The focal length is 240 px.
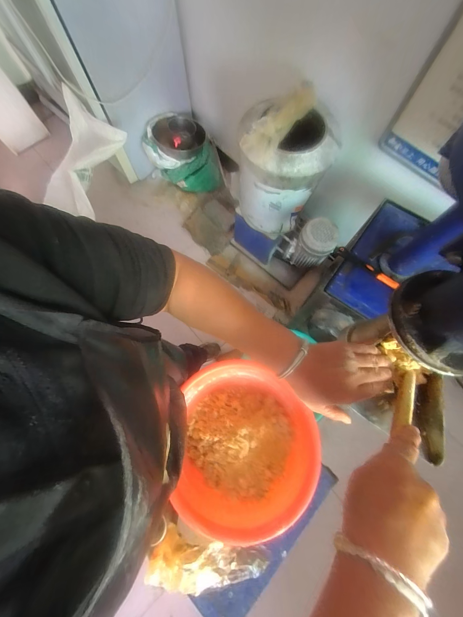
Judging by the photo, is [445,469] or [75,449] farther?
[445,469]

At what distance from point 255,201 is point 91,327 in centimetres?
97.5

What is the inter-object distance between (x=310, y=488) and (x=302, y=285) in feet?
3.451

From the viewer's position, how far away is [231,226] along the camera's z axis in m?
1.647

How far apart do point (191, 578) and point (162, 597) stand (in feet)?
2.733

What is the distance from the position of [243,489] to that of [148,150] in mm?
1859

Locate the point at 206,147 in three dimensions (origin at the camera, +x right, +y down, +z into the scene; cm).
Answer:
(-15.7, -101.3, 150.8)

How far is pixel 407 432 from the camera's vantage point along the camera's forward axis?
28.6cm

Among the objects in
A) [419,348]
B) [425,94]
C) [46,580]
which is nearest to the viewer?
[46,580]

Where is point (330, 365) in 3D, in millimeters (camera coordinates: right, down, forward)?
(127, 72, 318)

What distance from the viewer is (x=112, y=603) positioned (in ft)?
0.580

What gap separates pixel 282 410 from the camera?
787mm

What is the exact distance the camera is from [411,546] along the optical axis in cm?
20.0

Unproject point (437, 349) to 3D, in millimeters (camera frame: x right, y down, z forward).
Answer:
(256, 50, 309)

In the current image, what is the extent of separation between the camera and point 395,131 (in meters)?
0.818

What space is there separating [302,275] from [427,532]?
4.447ft

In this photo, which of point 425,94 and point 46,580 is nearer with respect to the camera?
point 46,580

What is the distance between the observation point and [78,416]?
177 millimetres

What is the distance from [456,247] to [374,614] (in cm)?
34.7

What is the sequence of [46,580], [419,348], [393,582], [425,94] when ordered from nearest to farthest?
1. [46,580]
2. [393,582]
3. [419,348]
4. [425,94]

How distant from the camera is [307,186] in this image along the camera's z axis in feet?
2.872

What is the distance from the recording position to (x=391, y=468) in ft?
0.775

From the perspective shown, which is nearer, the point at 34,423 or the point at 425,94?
the point at 34,423
